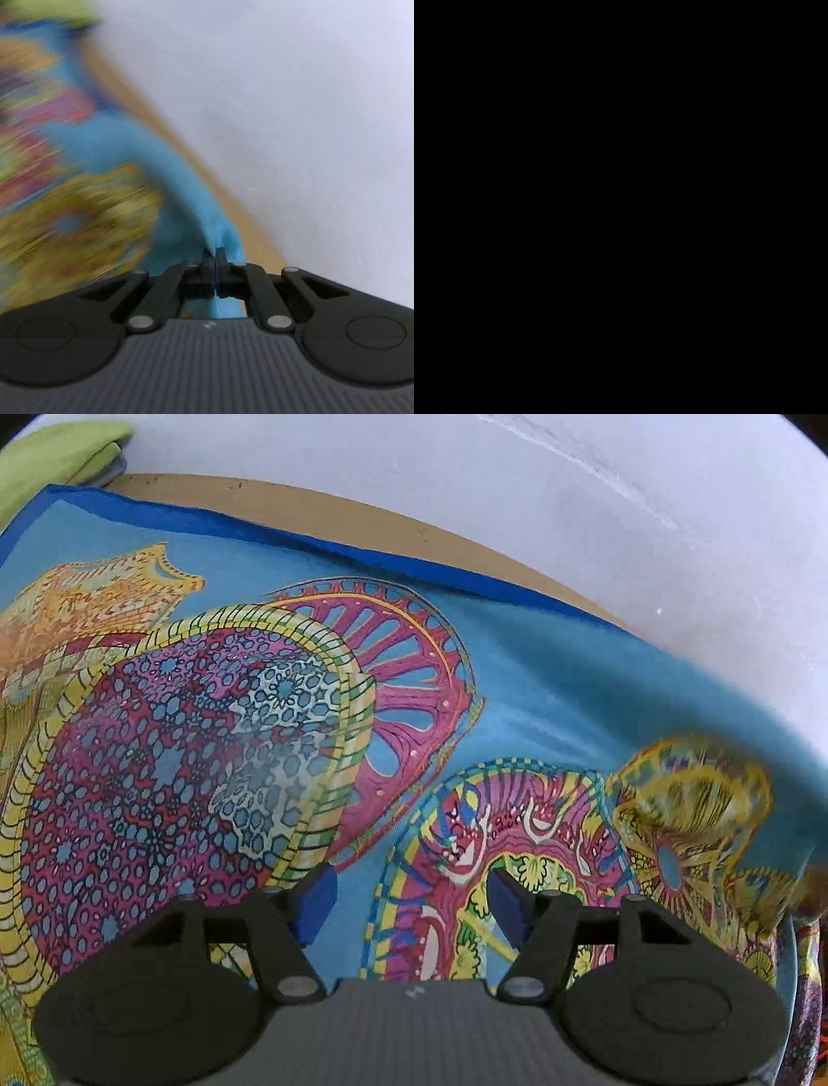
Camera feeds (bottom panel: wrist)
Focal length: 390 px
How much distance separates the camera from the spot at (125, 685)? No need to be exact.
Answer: Roughly 17 cm.
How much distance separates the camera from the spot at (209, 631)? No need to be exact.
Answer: Roughly 21 cm.
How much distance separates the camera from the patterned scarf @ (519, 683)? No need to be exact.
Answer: Roughly 26 cm.
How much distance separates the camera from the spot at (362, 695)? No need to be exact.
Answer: Roughly 22 cm.
